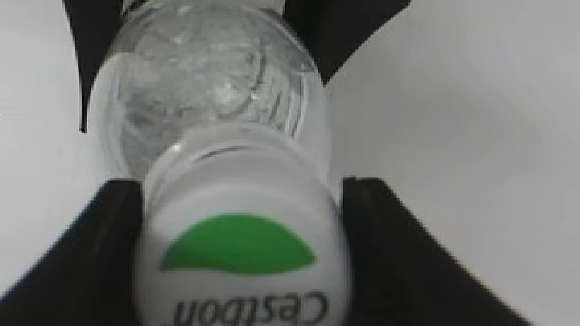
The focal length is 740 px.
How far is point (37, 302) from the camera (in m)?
0.083
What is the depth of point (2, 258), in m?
0.281
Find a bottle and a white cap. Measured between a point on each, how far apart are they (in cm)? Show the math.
Bottle: pixel (270, 293), depth ≈ 10.1 cm
White cap: pixel (242, 258), depth ≈ 10.0 cm
Difference across the image ≈ 0.6 cm
Depth difference = 10.1 − 10.0 = 0.1 cm
Distance = √(difference across the image² + depth difference²) = √(0.6² + 0.1²) = 0.6 cm
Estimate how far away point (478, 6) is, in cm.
29.7
